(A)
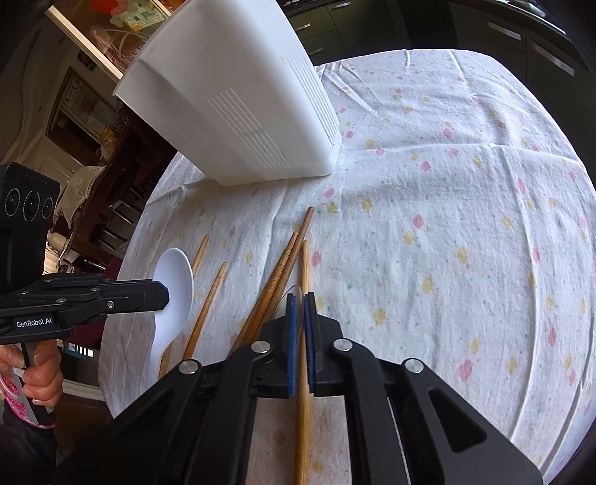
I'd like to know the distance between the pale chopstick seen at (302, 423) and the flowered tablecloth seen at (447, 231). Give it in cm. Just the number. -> 13.6
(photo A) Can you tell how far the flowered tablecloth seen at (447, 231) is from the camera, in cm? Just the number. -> 11.2
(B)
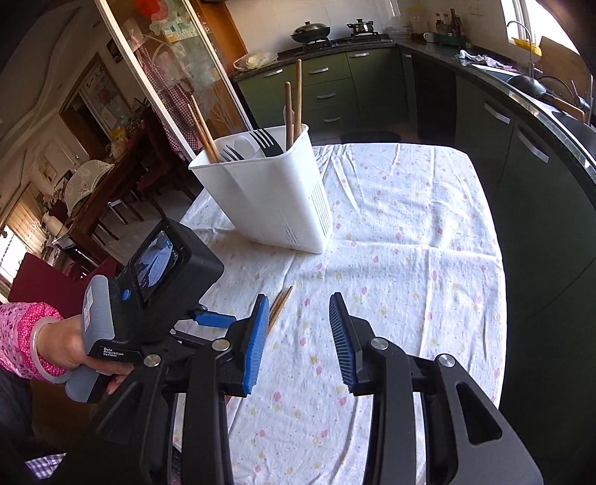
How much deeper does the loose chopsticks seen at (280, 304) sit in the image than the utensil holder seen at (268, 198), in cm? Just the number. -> 4.3
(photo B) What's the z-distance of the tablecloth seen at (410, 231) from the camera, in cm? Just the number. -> 27.6
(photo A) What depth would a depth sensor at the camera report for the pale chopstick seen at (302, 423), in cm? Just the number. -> 10.0
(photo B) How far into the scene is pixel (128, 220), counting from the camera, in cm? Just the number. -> 235.3
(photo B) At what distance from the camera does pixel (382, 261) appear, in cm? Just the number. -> 26.4
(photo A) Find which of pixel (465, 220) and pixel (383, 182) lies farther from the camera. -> pixel (383, 182)
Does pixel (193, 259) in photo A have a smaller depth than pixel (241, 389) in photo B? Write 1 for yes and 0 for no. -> 0
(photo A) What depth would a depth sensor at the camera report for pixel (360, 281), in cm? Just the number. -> 12.6
